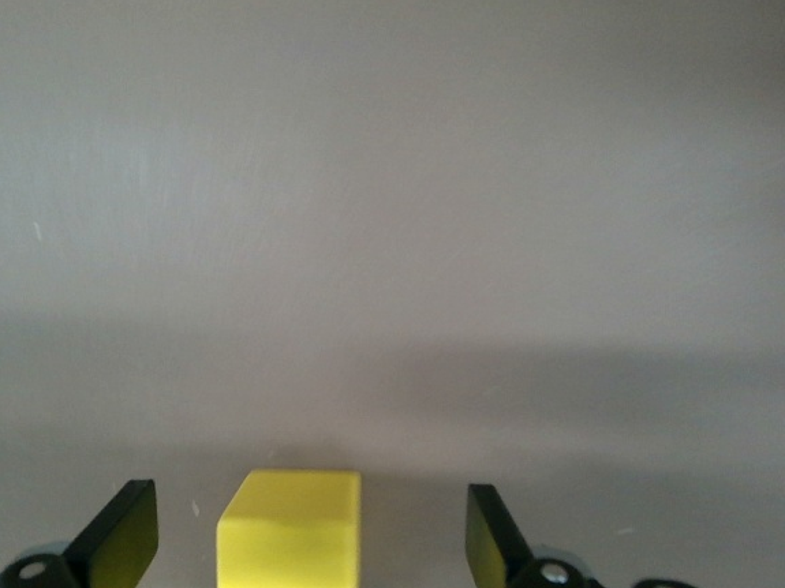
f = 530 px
Operator: how far left-right is the block relative to the hand
Robot: 10mm left, more or less.
Operator: On the wrist camera, does the arm need to shift up or down to be pointed dead at the block?
Robot: Head down to aim at the block.
Operator: What's the z-distance of the block from the camera?
Robot: Around 185mm.
